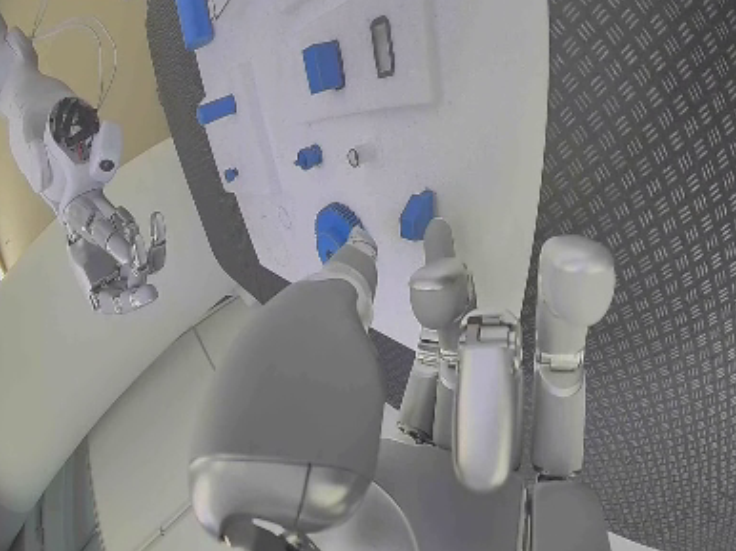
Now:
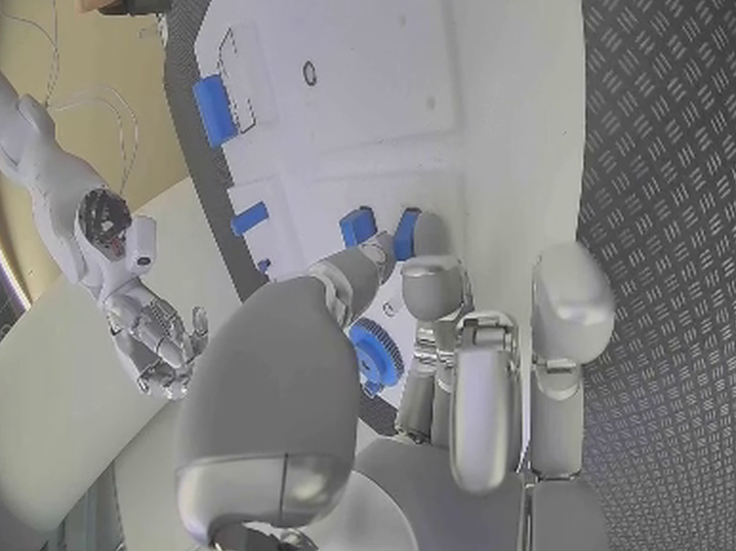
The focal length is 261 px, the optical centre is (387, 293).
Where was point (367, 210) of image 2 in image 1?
[332, 42]
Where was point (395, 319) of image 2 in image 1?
[361, 189]
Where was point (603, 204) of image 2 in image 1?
out of view
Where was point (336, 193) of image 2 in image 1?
[303, 45]
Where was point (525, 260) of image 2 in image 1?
[499, 49]
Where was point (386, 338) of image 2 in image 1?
[351, 217]
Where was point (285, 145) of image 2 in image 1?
[257, 20]
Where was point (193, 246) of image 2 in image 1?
[170, 209]
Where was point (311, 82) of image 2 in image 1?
out of view
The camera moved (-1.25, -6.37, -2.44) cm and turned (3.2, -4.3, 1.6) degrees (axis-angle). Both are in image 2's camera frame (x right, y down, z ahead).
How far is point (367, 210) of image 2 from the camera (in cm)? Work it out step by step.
Same point in image 1: (332, 42)
Lens distortion: too large to triangulate
Depth ≈ 14.7 cm
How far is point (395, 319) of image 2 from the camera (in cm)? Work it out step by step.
Same point in image 1: (361, 189)
Lens distortion: too large to triangulate
Depth ≈ 20.2 cm
